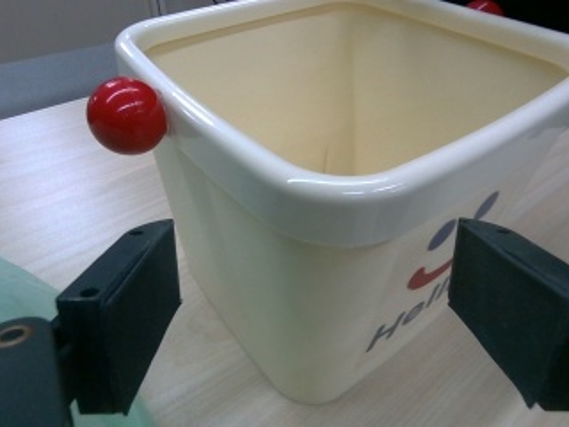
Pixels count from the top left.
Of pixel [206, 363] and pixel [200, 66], pixel [200, 66] is higher.
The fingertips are 4.9 in off the table.
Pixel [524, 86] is 5.2 in above the table.
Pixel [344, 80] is 4.1 in above the table.
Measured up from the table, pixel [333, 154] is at 2.2 in.
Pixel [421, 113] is 4.0 in above the table.
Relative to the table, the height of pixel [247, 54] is 5.1 in.
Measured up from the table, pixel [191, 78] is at 4.9 in.
